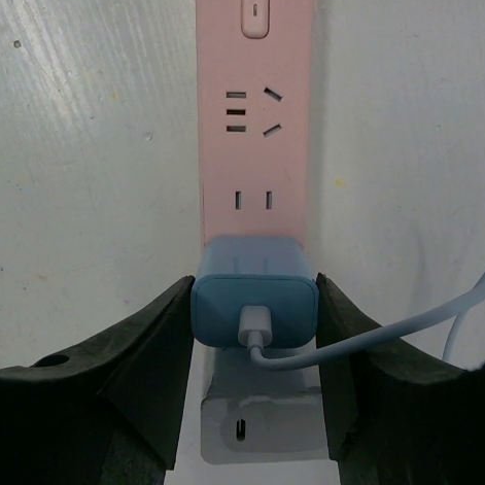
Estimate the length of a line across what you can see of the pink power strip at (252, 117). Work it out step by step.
Real size ≈ 4.2 cm
Edges: (199, 117), (307, 117)
Size in pixels = 307 − 199 = 108 px
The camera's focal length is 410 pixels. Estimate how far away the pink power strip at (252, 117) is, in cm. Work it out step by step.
Depth = focal length × real size ÷ size in pixels = 410 × 4.2 ÷ 108 = 15.9 cm
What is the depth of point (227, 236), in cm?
16.8
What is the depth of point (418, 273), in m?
0.214
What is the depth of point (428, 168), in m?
0.199
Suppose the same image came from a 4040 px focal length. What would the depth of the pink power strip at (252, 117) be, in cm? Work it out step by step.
Depth = focal length × real size ÷ size in pixels = 4040 × 4.2 ÷ 108 = 157.1 cm
